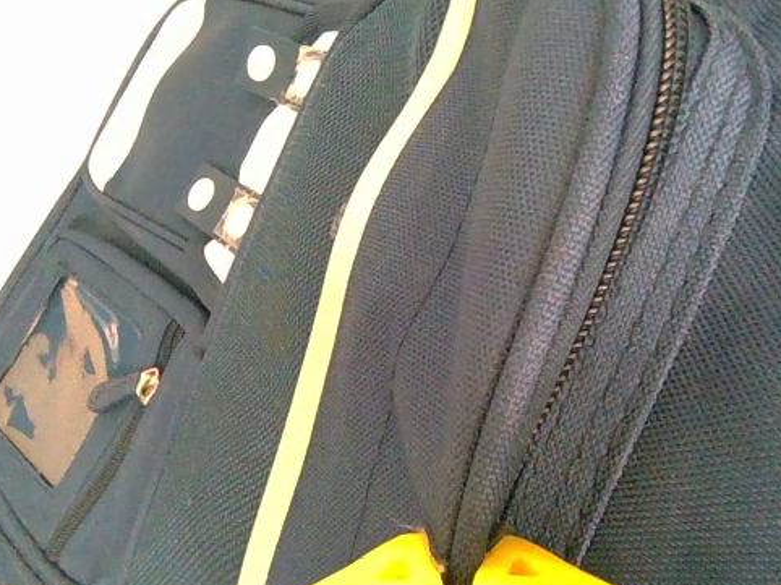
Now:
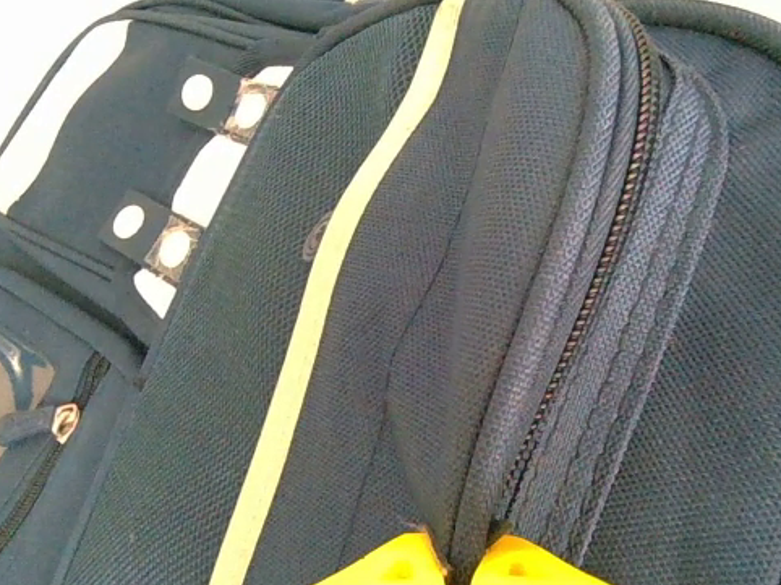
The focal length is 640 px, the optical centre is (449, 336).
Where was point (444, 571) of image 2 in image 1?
moved
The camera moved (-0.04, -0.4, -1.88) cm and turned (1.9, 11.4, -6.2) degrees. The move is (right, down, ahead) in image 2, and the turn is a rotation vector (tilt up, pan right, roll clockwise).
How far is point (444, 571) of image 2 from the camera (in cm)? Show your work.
Match in image 1: it moved, so can't triangulate
Depth ≈ 8.0 cm
